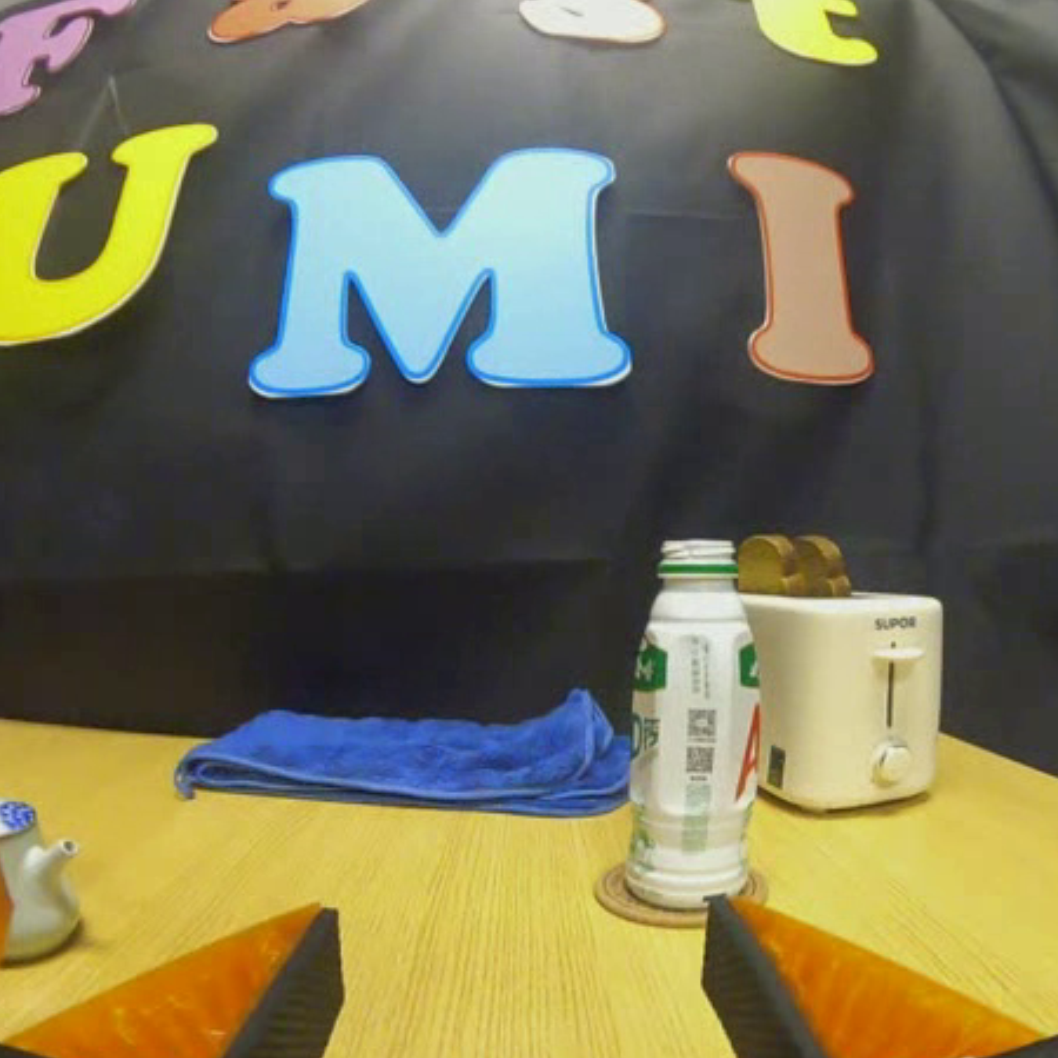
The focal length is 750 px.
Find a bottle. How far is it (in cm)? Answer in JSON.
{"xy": [694, 748], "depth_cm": 33.3}
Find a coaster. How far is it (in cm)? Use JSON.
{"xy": [621, 901], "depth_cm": 35.6}
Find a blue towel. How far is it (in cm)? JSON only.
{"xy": [539, 767], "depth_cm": 53.5}
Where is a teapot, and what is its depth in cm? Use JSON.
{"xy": [48, 913], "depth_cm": 25.8}
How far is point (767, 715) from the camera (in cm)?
51.5
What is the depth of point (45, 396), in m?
0.64
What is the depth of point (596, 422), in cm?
66.1
